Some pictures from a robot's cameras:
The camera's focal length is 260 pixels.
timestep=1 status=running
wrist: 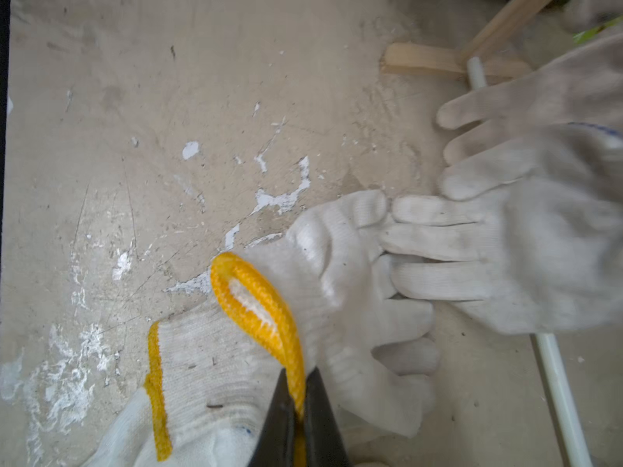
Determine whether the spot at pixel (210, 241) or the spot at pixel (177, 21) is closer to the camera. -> The spot at pixel (210, 241).
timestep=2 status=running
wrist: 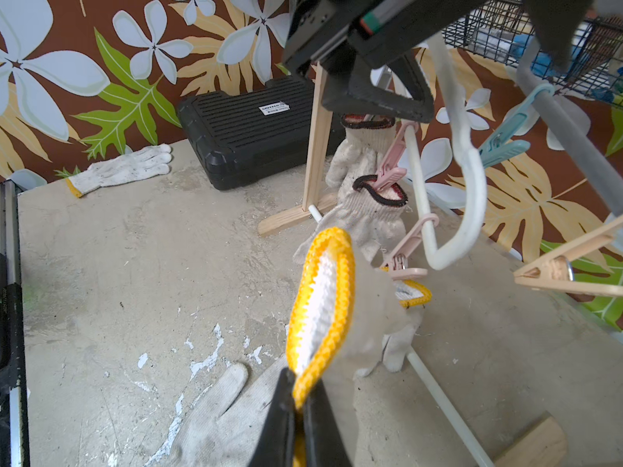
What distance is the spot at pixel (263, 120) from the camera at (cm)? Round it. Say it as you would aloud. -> Fifty-eight centimetres.
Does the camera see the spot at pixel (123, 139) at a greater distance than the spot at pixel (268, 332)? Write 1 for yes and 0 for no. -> 1
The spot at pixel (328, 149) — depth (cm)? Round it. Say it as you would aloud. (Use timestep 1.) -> Twenty-five centimetres.
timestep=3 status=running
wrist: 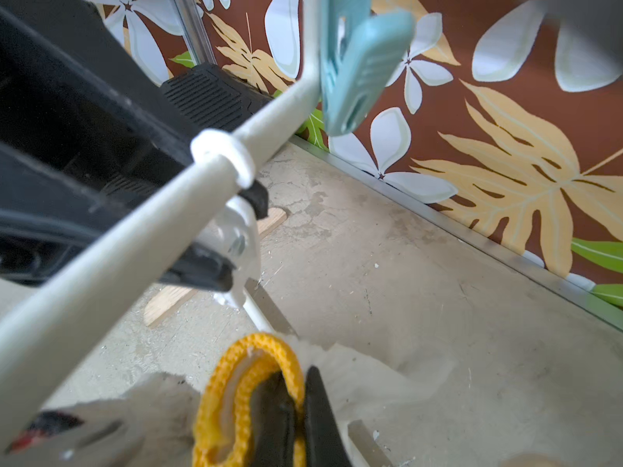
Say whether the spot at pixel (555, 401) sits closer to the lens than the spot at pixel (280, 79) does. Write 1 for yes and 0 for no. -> 1
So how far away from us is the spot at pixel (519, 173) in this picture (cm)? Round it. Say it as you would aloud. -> Twenty-nine centimetres.
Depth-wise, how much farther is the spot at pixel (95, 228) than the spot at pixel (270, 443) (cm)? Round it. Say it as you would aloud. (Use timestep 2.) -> Forty centimetres.
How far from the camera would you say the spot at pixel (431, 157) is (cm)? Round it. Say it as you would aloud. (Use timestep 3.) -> Thirty-five centimetres.
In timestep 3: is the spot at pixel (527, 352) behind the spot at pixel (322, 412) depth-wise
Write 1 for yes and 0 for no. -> 1
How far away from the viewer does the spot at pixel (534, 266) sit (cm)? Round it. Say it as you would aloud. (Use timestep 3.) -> Thirty-three centimetres.
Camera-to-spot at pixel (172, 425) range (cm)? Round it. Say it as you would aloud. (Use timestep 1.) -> Fifteen centimetres.
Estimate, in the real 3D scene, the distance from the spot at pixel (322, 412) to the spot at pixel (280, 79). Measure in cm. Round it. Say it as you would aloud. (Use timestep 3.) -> Fifty-one centimetres.
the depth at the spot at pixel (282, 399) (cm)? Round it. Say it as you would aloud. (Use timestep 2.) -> Eight centimetres.
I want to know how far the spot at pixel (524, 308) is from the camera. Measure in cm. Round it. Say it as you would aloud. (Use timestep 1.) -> Eighteen centimetres.
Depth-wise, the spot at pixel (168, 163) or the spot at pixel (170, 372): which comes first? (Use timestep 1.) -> The spot at pixel (170, 372).
